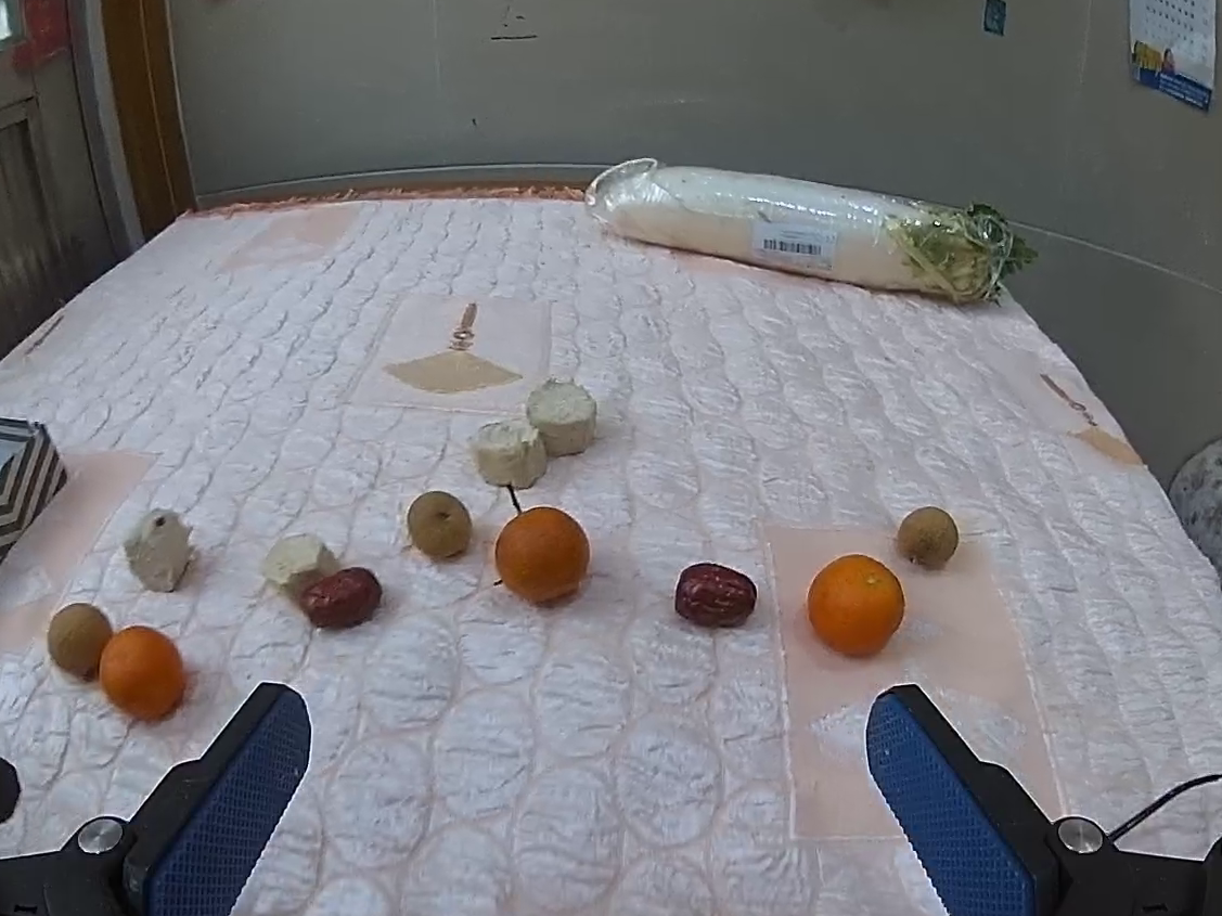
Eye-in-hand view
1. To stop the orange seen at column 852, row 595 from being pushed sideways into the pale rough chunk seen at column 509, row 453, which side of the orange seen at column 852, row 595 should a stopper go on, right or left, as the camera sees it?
Left.
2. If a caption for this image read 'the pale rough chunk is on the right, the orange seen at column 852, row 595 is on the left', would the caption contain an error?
Yes.
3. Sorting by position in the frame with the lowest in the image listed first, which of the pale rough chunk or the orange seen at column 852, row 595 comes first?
The orange.
